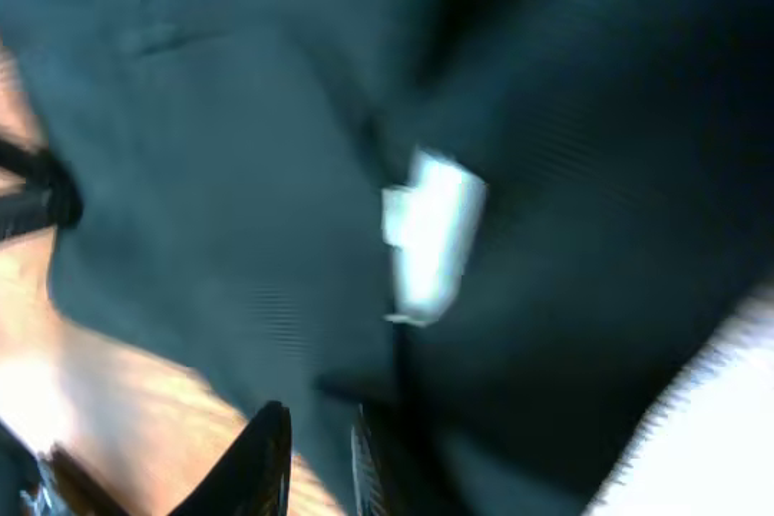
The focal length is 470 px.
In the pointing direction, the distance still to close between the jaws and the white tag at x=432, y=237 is 38 mm.
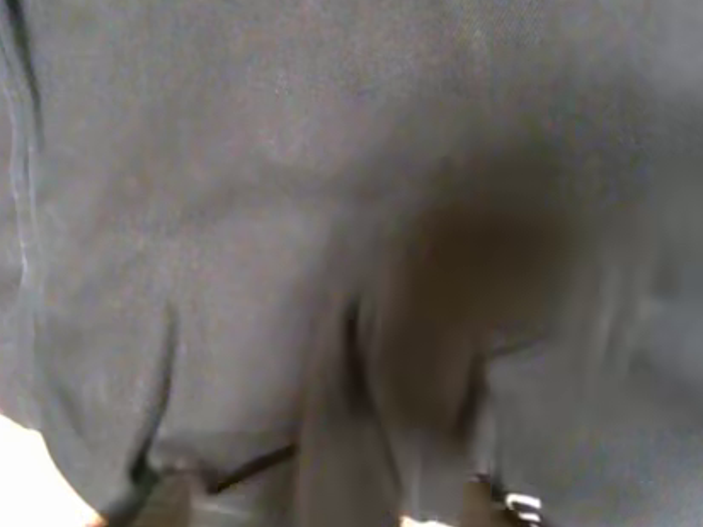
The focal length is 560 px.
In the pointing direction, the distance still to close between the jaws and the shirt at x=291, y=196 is 86 mm.
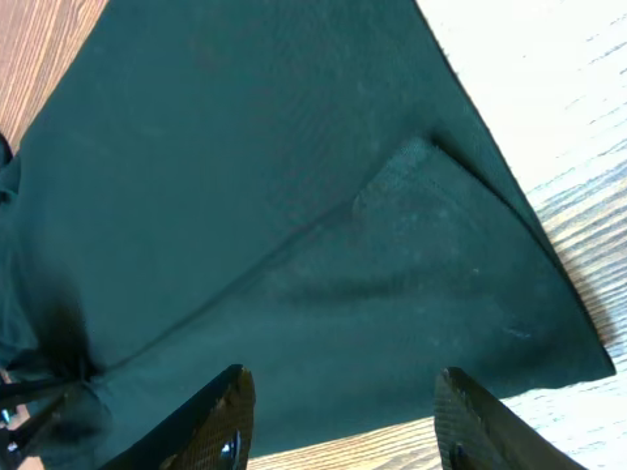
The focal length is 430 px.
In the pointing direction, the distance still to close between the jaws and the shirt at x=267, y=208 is 168 mm.
